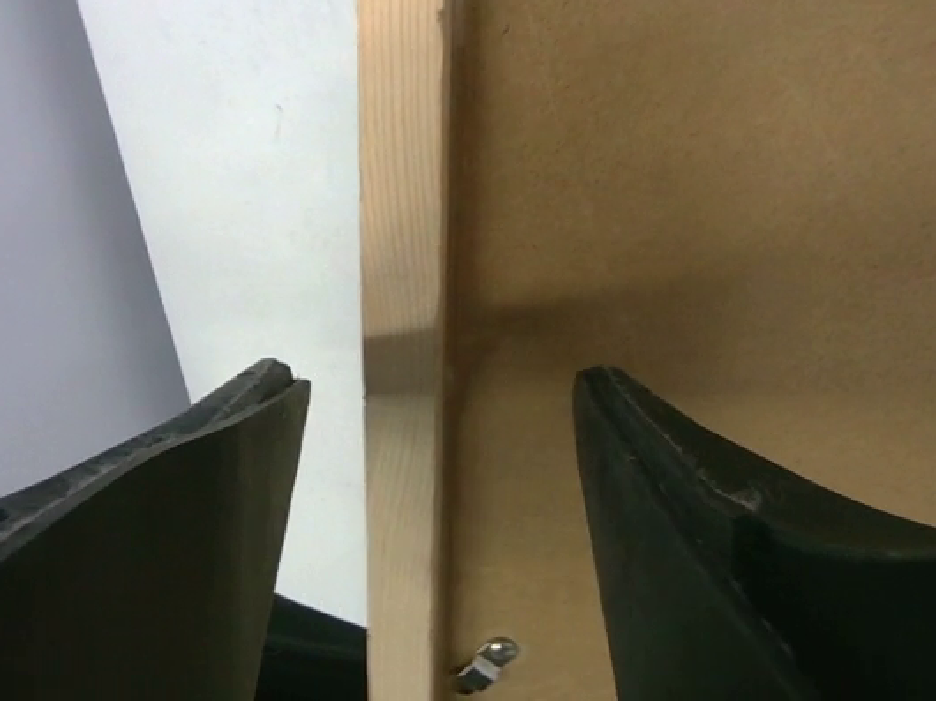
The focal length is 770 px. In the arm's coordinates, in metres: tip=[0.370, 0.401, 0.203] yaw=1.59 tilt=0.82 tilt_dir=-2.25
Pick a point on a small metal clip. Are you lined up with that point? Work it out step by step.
Small metal clip: pixel (504, 654)
Where the gripper would land if it went straight down: (434, 371)
Error right in the image ≈ 0.011 m
Error up in the image ≈ -0.077 m
Image right, in the arm's axes = (cos(yaw), sin(yaw)) = (cos(1.59), sin(1.59)) = (-0.019, 1.000)
Image up, in the arm's axes = (-sin(yaw), cos(yaw)) = (-1.000, -0.019)
Move = error right × image right + error up × image up = 0.011 × (-0.019, 1.000) + (-0.077) × (-1.000, -0.019) = (0.077, 0.012) m
Target = tip + move = (0.370, 0.401) + (0.077, 0.012) = (0.447, 0.413) m
Length of the move = √(0.077² + 0.012²) = 0.078 m
Lined up (within 0.02 m)? 0.078 ≥ 0.02, so no
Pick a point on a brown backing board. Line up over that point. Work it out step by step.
Brown backing board: pixel (827, 191)
Where the gripper would land if it went straight down: (434, 371)
Error right in the image ≈ 0.054 m
Error up in the image ≈ 0.037 m
Image right, in the arm's axes = (cos(yaw), sin(yaw)) = (cos(1.59), sin(1.59)) = (-0.019, 1.000)
Image up, in the arm's axes = (-sin(yaw), cos(yaw)) = (-1.000, -0.019)
Move = error right × image right + error up × image up = 0.054 × (-0.019, 1.000) + 0.037 × (-1.000, -0.019) = (-0.038, 0.053) m
Target = tip + move = (0.370, 0.401) + (-0.038, 0.053) = (0.332, 0.454) m
Length of the move = √((-0.038)² + 0.053²) = 0.065 m
Lined up to begin with (within 0.02 m)? 0.065 ≥ 0.02, so no
